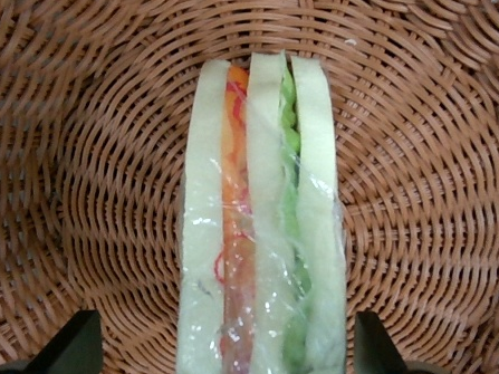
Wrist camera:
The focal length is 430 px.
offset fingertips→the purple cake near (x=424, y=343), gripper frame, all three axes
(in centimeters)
Can't see any purple cake

